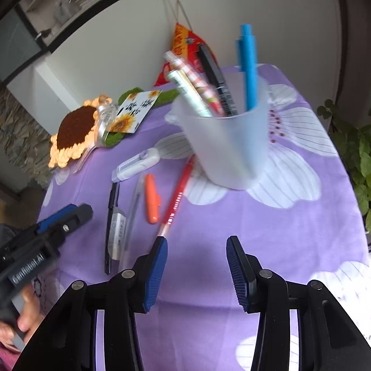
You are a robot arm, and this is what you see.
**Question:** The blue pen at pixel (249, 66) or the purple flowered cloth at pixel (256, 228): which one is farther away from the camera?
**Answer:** the purple flowered cloth

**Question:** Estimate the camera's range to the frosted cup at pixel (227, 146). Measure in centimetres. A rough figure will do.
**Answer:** about 12 centimetres

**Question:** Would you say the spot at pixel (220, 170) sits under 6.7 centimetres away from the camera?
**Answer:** no

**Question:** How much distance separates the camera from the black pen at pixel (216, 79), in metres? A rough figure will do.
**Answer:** about 0.13 metres

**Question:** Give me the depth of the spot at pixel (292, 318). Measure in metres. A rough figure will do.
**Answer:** about 0.09 metres

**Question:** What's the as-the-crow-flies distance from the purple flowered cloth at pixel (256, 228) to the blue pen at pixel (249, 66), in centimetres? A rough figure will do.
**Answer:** about 14 centimetres

